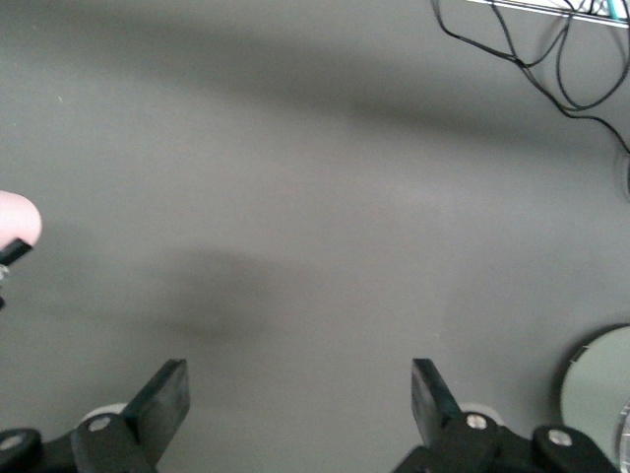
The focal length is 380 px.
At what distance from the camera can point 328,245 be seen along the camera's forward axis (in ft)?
1.96

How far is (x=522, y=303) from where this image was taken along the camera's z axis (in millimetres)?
599

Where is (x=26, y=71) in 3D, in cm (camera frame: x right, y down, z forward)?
(-44.8, -25.6, 58.1)

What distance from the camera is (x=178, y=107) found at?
0.58m

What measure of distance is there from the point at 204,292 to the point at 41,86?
404 millimetres

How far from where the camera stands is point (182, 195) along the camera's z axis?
594 mm

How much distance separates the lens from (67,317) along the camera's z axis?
619 millimetres

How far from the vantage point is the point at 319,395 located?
62.3 centimetres

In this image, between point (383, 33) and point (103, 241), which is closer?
point (383, 33)

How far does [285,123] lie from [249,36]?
13.9 cm

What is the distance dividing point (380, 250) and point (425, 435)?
47.5 cm

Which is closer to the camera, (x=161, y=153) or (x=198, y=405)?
(x=161, y=153)

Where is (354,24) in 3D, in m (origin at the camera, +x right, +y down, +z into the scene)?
(0.055, -0.317, 0.562)

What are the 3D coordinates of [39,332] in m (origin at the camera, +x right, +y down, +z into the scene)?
(-0.458, 0.156, 0.622)

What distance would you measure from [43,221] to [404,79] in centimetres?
60.7

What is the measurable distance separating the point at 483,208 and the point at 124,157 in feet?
1.85

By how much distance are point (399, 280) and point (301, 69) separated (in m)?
0.35

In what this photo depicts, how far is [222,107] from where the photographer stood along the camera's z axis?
0.58 meters

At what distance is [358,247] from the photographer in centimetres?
59.6

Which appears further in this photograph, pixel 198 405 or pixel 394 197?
pixel 198 405

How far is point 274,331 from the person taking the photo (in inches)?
24.14
